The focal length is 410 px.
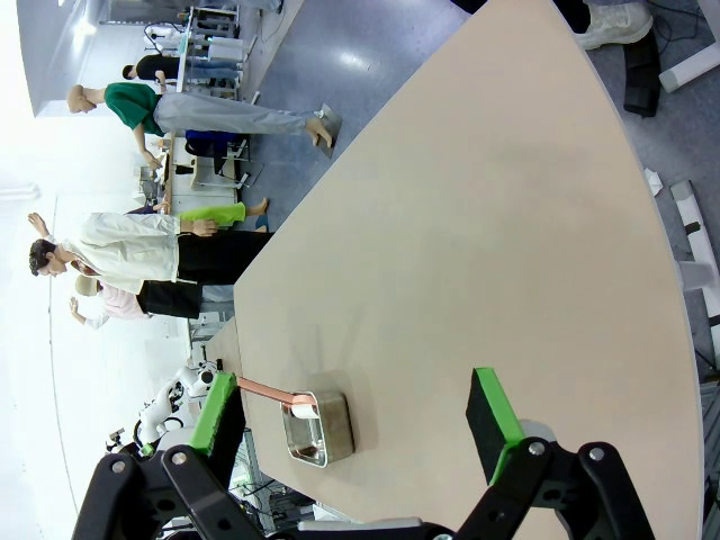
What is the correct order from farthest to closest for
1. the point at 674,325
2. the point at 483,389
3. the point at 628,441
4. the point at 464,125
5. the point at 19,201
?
the point at 19,201
the point at 464,125
the point at 628,441
the point at 674,325
the point at 483,389

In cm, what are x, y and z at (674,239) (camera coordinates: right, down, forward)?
(84.4, -10.6, 86.8)

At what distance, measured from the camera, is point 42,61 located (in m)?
3.29

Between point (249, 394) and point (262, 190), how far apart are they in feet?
10.08

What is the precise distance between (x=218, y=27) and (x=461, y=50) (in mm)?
5011

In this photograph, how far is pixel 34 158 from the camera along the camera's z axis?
12.858 ft

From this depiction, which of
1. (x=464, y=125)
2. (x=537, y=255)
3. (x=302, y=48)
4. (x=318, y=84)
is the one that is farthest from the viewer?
(x=302, y=48)

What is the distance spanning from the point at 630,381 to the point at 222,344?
241.2 centimetres

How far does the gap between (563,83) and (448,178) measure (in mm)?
168

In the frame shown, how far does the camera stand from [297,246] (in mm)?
788

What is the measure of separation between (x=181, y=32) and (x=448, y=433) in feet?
16.29

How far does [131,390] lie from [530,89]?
561.8 centimetres

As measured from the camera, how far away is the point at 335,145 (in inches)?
96.76

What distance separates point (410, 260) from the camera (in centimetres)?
49.3

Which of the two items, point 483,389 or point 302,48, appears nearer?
point 483,389

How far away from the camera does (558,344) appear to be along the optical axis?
0.32 meters

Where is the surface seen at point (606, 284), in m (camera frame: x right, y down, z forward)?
(0.192, 0.005, 0.279)

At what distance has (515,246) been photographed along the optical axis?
358 millimetres

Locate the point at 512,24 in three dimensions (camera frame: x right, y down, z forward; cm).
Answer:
(15.2, -25.5, 33.5)

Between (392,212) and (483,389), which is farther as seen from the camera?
(392,212)

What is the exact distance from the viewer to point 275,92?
3466mm

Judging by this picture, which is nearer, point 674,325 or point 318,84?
point 674,325

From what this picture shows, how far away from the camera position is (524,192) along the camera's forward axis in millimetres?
347
